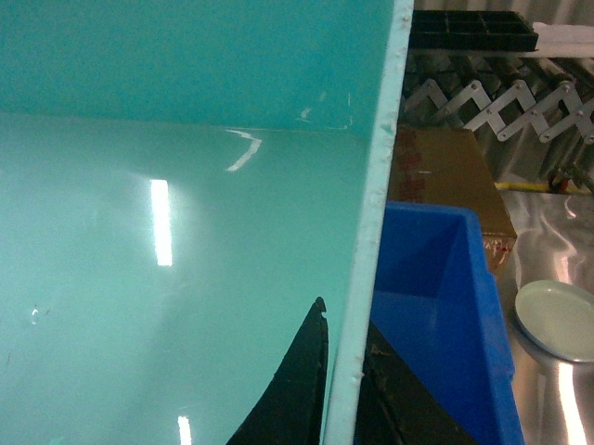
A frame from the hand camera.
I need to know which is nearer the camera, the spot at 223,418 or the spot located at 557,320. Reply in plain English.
Comparing the spot at 223,418 with the spot located at 557,320, the nearer to the camera is the spot at 223,418.

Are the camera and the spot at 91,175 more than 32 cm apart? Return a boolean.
False

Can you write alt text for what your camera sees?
A large glossy teal object fills much of the view, with black gripper fingertips below and a blue bin behind it.

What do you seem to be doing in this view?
Handling a large teal object

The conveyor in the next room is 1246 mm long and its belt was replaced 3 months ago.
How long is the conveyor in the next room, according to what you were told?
1246 mm

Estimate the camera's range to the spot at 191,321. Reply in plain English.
The estimated depth of the spot at 191,321 from the camera is 16.3 cm.

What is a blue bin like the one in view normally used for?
Holding or storing items

